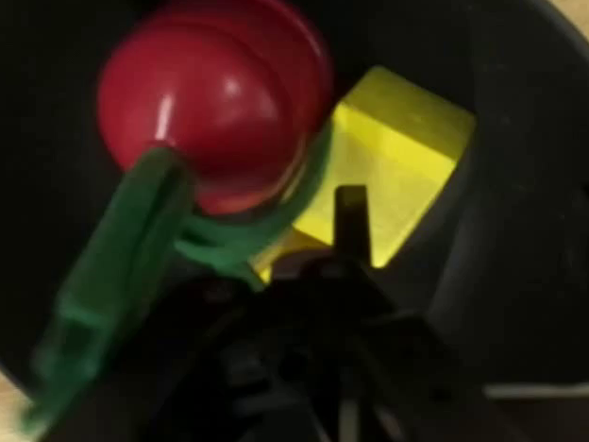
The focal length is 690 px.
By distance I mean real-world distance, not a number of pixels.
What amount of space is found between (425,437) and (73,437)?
0.04 metres

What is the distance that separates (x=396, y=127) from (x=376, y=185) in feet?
0.05

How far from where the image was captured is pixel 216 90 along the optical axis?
0.459ft

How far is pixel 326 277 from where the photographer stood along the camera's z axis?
122mm

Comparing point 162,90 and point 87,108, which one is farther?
point 87,108

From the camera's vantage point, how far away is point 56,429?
0.295ft

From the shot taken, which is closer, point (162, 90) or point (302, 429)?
point (162, 90)

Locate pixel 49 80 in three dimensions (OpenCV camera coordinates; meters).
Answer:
(-0.062, -0.036, 0.184)

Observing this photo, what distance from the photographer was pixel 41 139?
0.638ft

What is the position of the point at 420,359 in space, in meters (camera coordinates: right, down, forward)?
(0.017, 0.018, 0.091)

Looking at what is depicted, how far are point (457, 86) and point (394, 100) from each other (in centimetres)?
2.1

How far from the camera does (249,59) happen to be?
5.61 inches

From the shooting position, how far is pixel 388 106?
175 millimetres

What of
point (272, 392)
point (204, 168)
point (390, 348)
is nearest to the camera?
point (390, 348)

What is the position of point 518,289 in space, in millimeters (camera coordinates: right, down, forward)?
(64, 20, 192)

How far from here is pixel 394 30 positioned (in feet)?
0.59

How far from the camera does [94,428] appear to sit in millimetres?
89

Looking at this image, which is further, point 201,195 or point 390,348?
point 201,195

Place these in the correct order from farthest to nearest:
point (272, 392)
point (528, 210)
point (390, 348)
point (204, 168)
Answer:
1. point (528, 210)
2. point (204, 168)
3. point (272, 392)
4. point (390, 348)

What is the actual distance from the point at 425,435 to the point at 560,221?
0.12 metres

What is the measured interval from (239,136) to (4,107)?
7.1cm

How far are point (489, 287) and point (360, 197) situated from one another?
7.0 centimetres

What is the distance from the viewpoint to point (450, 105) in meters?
0.19
